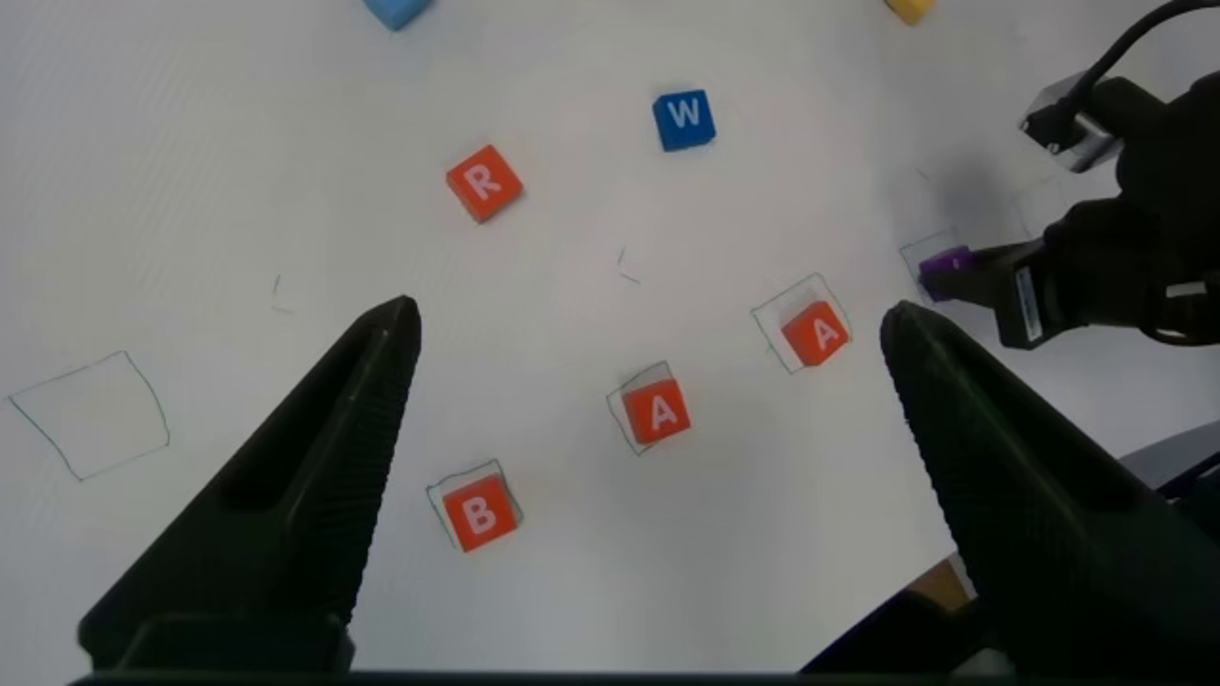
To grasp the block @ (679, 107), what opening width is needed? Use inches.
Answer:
Approx. 1.4 inches
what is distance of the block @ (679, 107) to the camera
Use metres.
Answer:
Approx. 0.362 metres
